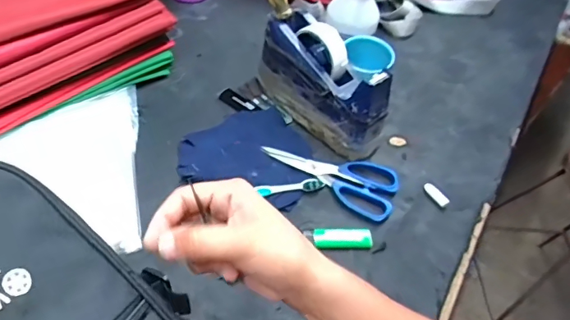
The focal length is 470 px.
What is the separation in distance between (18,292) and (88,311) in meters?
0.038

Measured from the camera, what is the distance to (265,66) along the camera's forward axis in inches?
26.78

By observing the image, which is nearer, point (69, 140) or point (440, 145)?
point (69, 140)

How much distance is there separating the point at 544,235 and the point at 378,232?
1308mm

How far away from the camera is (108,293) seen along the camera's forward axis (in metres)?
0.262

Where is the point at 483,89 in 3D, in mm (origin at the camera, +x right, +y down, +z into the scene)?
(311, -111, 771)

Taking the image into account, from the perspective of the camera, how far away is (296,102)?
647 mm

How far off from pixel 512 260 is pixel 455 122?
1032mm

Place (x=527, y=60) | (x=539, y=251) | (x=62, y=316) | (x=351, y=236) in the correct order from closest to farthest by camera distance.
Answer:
(x=62, y=316), (x=351, y=236), (x=527, y=60), (x=539, y=251)

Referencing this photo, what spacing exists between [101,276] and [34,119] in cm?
40.8

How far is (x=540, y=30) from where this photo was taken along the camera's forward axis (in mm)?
898

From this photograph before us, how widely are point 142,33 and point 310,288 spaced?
478 millimetres

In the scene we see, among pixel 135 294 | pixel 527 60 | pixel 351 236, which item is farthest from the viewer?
pixel 527 60

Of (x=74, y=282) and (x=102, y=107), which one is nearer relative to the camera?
(x=74, y=282)

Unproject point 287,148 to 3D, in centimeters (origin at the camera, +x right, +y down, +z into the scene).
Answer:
(0.3, -1.6, 63.0)

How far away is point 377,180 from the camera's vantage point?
607 millimetres

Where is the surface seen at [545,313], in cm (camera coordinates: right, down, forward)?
(77.1, 45.9, 143.6)

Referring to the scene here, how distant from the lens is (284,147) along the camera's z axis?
0.629 meters

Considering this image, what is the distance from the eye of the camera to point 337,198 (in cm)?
58.7

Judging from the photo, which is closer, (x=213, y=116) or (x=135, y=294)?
(x=135, y=294)

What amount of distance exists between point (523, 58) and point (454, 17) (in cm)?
14.0

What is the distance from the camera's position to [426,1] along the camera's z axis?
864 millimetres

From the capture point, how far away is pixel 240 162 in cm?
59.4
